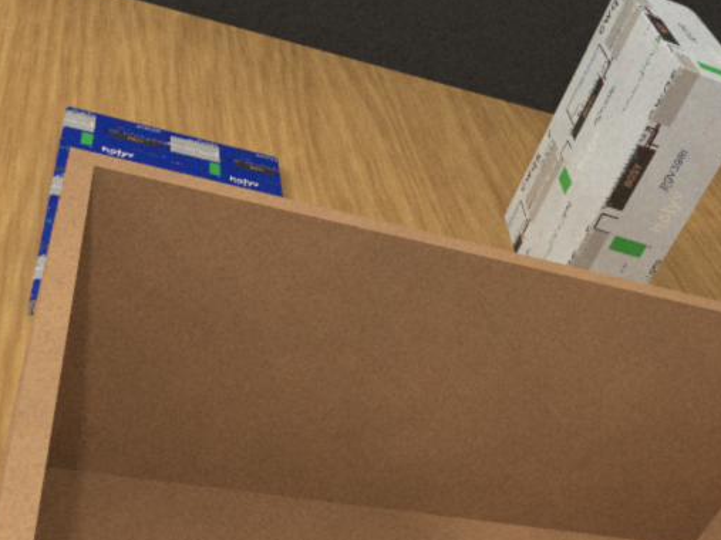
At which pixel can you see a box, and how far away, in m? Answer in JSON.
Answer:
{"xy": [632, 141], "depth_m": 0.676}

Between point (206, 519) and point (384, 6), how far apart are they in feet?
2.113

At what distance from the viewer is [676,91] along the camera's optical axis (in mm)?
648

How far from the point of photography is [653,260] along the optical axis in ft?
2.373

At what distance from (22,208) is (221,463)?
244 mm

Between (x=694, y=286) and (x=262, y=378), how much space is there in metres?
0.543

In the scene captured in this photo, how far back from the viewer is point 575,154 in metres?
0.765

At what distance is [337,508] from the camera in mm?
539

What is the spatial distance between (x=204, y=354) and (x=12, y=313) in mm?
163

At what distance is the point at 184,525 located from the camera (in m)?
0.498

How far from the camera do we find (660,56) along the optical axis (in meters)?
0.668

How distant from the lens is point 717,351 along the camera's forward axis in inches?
20.09

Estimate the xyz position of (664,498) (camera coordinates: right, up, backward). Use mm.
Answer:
(174, -131, -575)

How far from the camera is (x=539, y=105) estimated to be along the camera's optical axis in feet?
3.653

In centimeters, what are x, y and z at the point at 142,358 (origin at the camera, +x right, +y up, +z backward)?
(-9.6, -4.0, -46.9)
